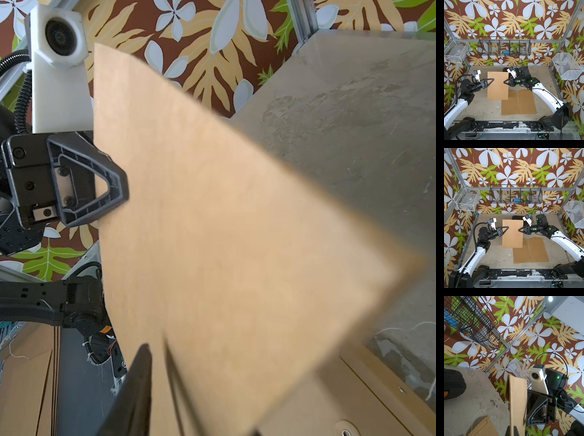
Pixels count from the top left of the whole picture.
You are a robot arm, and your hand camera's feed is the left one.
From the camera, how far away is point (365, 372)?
1.018ft

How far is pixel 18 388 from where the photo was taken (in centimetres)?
55.9

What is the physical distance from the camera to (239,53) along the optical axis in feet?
2.150

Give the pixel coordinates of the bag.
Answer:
[222,244]

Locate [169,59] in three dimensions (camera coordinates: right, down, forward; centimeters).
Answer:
(-11.9, -35.2, 57.1)

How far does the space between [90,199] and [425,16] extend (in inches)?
25.73

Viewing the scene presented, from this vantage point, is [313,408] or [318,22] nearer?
[313,408]

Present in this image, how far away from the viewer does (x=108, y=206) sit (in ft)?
0.478

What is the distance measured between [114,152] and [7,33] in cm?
50.6

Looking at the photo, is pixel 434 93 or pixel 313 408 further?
pixel 434 93

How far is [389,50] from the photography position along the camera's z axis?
522mm

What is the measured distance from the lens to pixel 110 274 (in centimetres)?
17.6

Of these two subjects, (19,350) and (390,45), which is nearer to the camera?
(390,45)

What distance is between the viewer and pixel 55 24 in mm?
152

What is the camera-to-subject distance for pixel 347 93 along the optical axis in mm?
522

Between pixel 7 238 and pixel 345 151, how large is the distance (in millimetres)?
515

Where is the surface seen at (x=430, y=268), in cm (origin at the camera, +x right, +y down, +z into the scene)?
(24.3, 5.5, 33.8)

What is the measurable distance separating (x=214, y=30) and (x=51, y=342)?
0.845 metres
